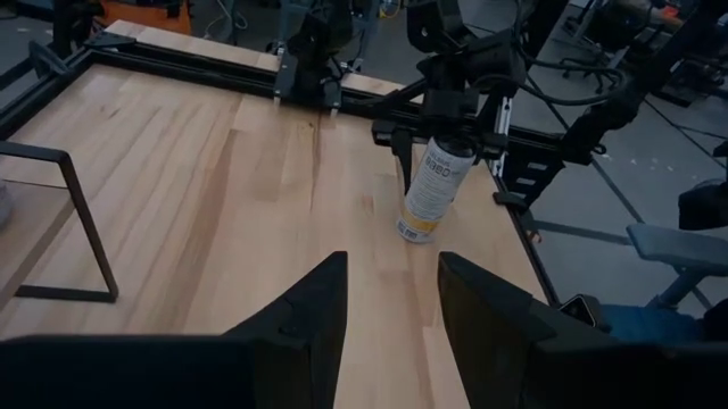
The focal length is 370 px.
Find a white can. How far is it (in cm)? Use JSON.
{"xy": [444, 169], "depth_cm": 45.0}
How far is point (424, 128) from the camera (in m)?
0.489
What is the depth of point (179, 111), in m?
0.589
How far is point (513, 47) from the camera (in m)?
0.463
